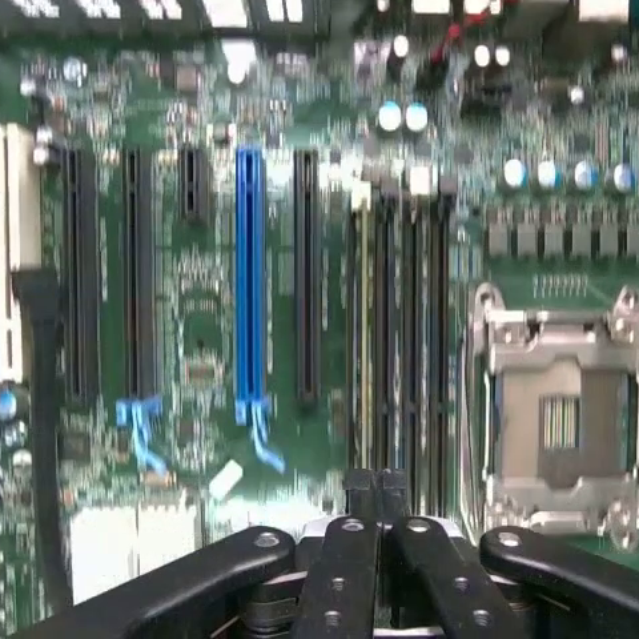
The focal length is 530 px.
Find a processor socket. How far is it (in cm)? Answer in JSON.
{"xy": [561, 378], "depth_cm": 19.8}
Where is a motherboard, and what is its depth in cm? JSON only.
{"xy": [238, 272], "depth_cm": 18.6}
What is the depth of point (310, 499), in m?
0.198
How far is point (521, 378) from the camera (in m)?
0.197
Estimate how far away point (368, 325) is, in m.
0.195
